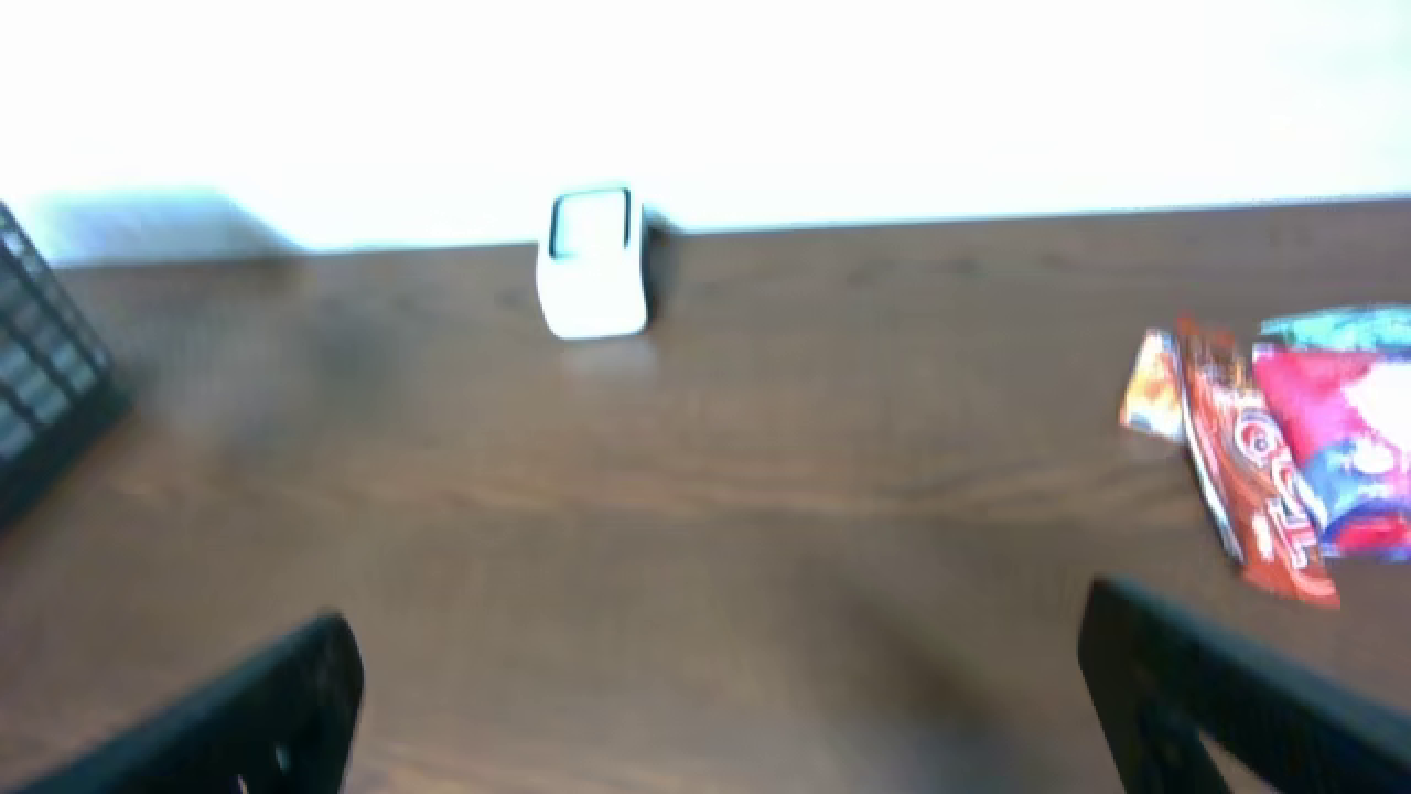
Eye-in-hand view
Query: What would a ruler say the packet seen at [1242, 455] is, lengthwise?
A) 17.1 centimeters B) 6.1 centimeters C) 10.2 centimeters
Result: A)
Query: From this vantage point, how far off is the packet seen at [1242, 455]?
A) 130.1 centimeters B) 73.3 centimeters C) 41.3 centimeters D) 230.9 centimeters
Result: C)
